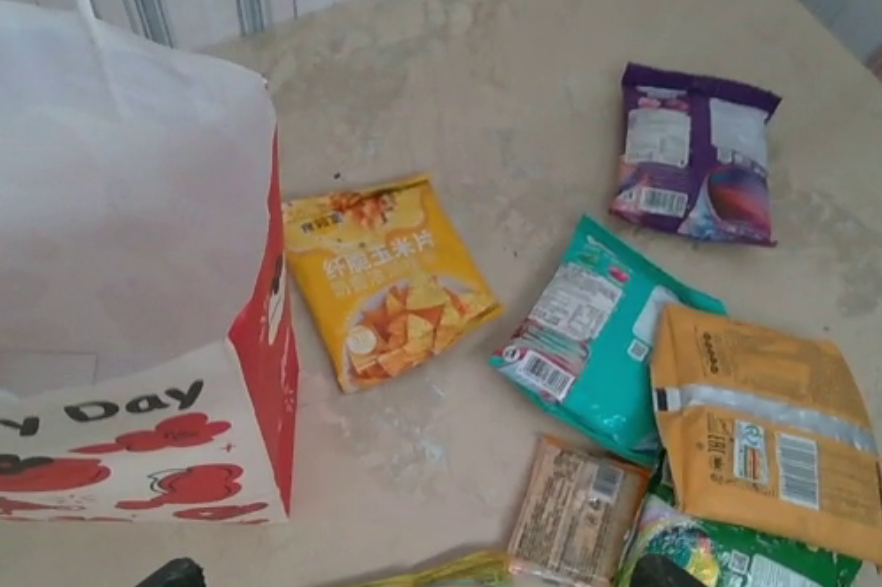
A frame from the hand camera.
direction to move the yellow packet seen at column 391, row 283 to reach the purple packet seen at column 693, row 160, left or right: right
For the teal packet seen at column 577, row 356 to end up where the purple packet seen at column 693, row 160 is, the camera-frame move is 11.4cm to the right, 15.6cm up and 8.0cm forward.
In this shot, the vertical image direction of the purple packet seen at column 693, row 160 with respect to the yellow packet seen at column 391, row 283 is up.
